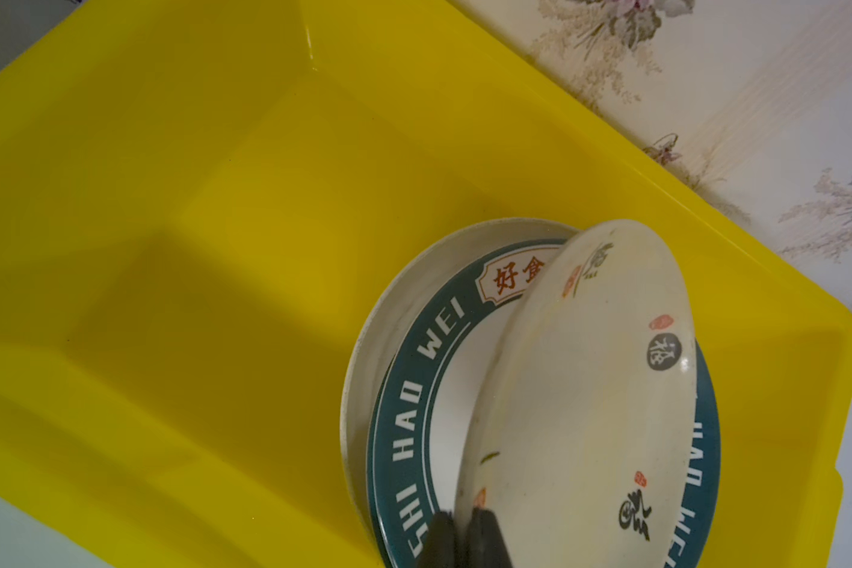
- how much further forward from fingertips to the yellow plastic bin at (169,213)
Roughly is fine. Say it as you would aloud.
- Seventeen centimetres.
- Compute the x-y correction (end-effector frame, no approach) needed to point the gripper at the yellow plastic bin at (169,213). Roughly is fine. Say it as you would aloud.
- Seventeen centimetres left; three centimetres up.
